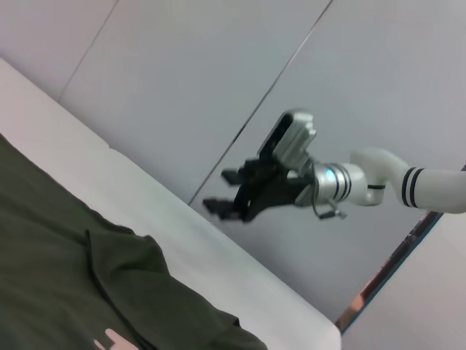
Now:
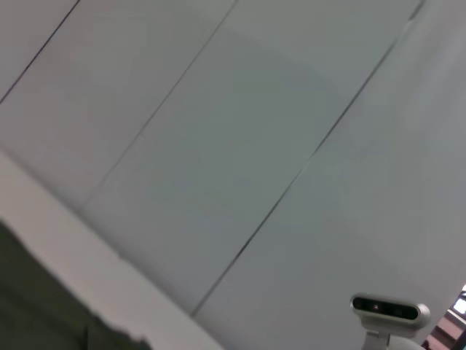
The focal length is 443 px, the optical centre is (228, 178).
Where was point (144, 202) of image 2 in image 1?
[130, 84]
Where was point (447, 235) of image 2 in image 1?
[455, 109]
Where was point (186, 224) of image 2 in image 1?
[178, 108]
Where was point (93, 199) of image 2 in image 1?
[74, 82]
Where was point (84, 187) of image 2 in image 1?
[62, 68]
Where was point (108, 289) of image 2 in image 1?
[104, 179]
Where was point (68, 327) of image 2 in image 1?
[69, 225]
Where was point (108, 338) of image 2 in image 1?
[112, 234]
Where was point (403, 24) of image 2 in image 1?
out of view
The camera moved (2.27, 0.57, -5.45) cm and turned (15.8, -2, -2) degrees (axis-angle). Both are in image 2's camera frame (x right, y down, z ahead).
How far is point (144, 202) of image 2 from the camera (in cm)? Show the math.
In image 1: (130, 84)
Lens distortion: small
Without the rotation = (130, 84) rotated by (-15.8, 2, 2) degrees = (149, 205)
Parallax in x = 149 - 144 = 5 px, too small to triangulate
Estimated depth ~ 103.8 cm
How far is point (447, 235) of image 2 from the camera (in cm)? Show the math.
In image 1: (455, 109)
Lens distortion: small
Without the rotation = (455, 109) rotated by (-15.8, 2, 2) degrees = (475, 240)
Parallax in x = 475 - 447 = 28 px
Pixels from centre = 475 - 228 = 247 px
Depth = (focal length * move right - pixels from centre * move ahead) / parallax = (443 * 2.27 - 247 * (-5.45)) / 28 = (1005.61 - (-1346.15)) / 28 = 2351.76 / 28 = 84.0 cm
